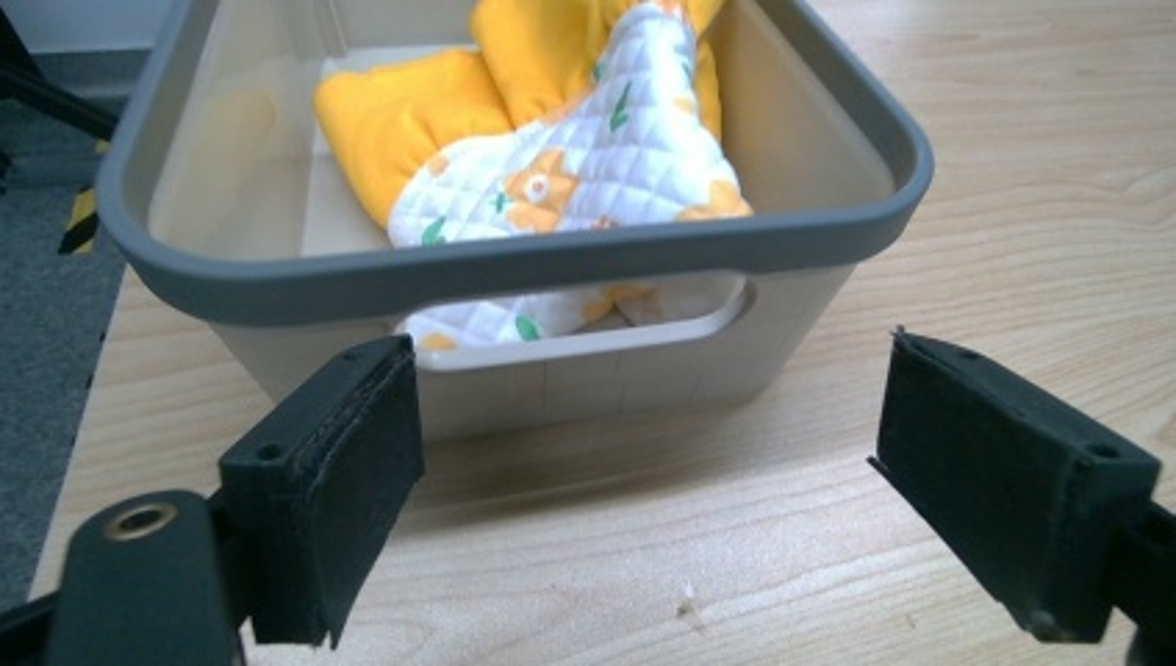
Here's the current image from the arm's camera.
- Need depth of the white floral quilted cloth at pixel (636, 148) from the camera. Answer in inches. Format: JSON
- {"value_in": 6.6}
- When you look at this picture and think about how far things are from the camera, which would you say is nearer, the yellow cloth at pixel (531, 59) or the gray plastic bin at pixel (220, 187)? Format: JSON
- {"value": "gray plastic bin"}
